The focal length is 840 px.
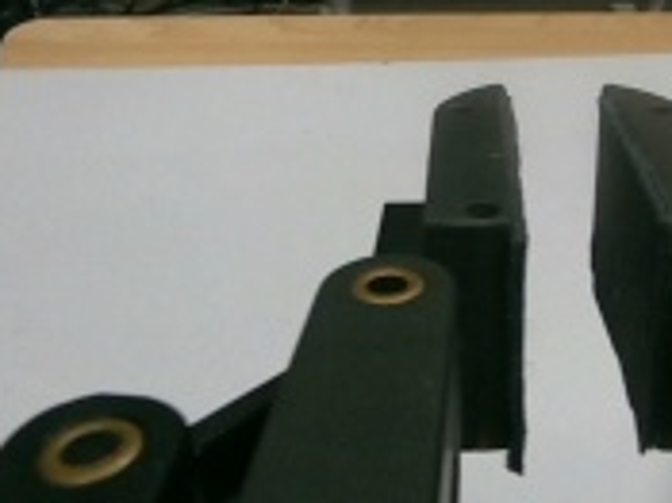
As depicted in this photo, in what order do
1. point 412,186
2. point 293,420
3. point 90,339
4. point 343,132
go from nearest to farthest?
point 293,420, point 90,339, point 412,186, point 343,132

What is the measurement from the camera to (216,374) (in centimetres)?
28.7

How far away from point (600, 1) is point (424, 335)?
7.663ft

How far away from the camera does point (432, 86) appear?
44.2cm

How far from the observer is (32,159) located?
14.93 inches

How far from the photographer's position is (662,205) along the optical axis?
0.257 ft

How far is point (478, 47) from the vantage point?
1.688 ft

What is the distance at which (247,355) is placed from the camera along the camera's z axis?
293 mm

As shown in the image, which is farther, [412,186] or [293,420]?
[412,186]

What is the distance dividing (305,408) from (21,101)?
39.0cm

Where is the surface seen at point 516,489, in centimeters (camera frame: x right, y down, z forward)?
(5.5, 7.2, 25.0)

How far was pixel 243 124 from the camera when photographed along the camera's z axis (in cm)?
40.6

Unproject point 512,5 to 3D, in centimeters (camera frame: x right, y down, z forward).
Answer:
(46.4, -64.9, 212.6)

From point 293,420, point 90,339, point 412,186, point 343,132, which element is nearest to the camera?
point 293,420

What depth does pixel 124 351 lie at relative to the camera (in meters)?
0.295

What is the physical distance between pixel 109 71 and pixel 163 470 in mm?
412

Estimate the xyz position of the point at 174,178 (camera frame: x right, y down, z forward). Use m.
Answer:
(-0.066, -0.032, 0.372)

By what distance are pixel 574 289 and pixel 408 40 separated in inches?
10.05

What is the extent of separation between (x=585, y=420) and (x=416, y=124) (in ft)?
0.622

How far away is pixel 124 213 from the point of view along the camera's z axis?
0.352 metres

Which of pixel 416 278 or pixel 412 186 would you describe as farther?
pixel 412 186

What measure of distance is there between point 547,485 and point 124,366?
0.140 m

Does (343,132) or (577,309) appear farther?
(343,132)
